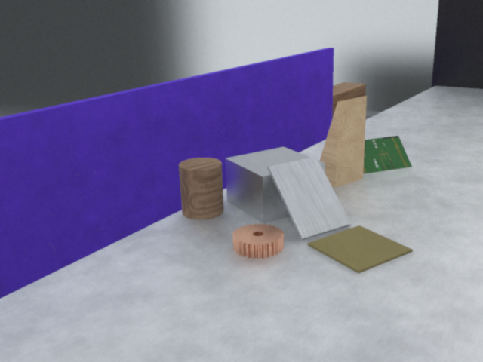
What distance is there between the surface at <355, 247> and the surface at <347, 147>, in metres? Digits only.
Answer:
0.234
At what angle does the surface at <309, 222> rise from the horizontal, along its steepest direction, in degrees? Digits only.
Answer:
44
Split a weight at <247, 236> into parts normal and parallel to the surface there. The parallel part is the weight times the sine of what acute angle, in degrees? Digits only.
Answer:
0
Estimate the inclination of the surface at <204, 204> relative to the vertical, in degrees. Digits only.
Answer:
0
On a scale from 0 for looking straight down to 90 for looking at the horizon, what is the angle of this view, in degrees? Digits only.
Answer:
71
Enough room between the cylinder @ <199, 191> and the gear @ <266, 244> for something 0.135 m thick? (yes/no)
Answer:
No
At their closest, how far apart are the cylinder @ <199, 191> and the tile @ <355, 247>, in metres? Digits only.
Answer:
0.145
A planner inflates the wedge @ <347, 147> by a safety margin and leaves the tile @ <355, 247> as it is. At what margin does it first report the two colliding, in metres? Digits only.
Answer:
0.147
